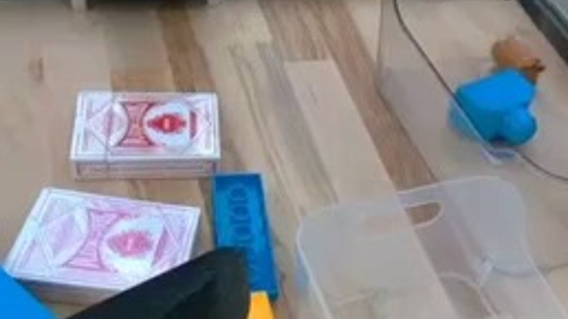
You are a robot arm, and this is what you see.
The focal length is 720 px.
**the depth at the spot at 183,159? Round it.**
50 cm.

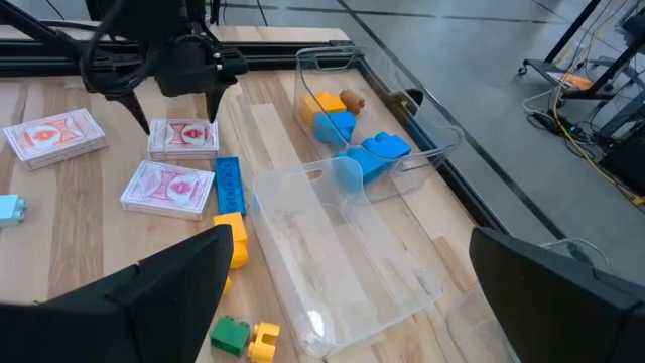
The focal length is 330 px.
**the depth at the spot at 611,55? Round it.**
322 cm.

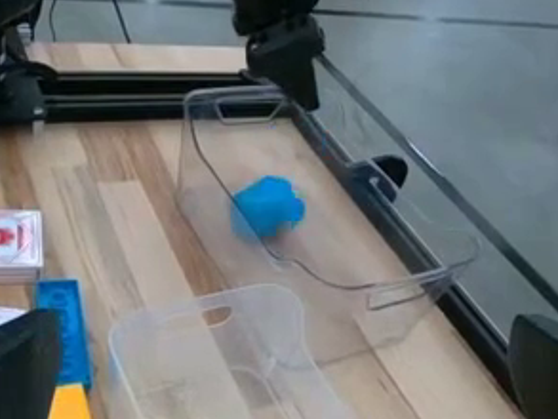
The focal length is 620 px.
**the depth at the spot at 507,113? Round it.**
326 cm.

